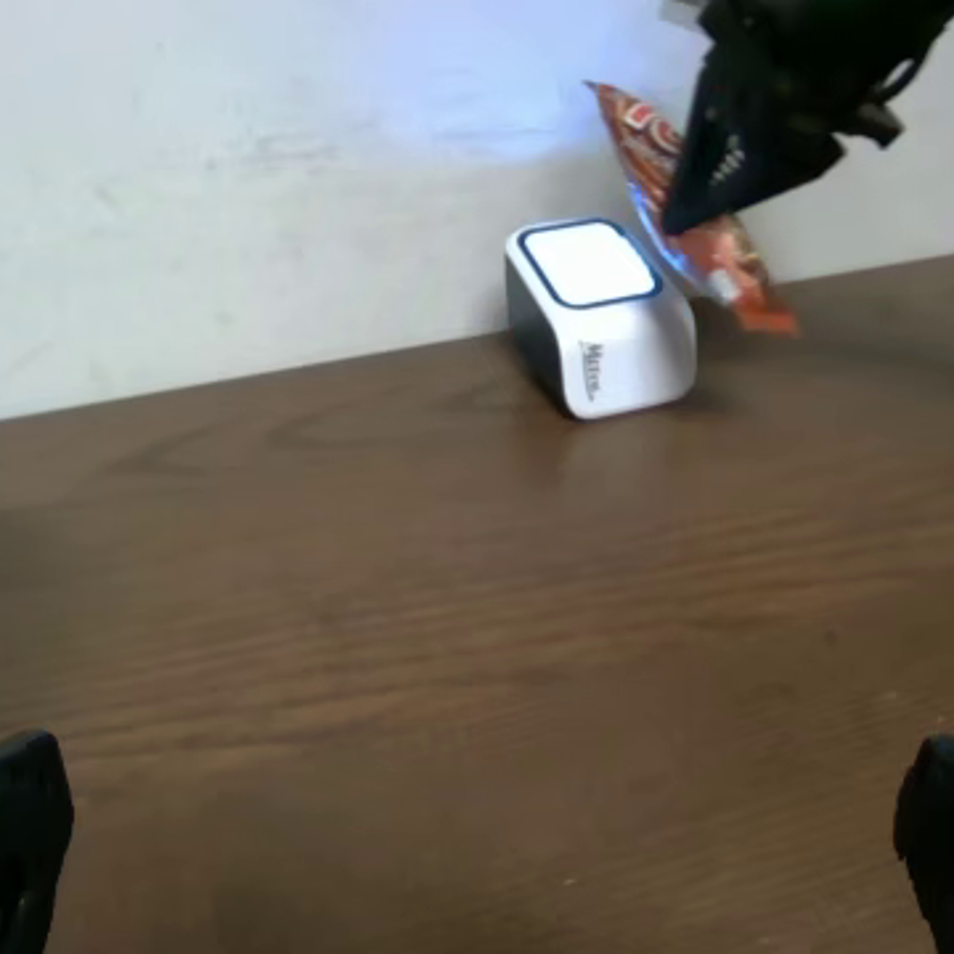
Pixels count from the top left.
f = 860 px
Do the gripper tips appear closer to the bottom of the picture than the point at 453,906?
no
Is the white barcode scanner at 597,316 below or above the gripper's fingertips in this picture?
above
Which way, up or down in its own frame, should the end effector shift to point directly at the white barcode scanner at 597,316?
down
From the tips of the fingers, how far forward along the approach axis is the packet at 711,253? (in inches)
15.0 in
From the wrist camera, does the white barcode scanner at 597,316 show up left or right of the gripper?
right
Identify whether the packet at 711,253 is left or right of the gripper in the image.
right
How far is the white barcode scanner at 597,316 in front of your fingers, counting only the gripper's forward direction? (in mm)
415 mm
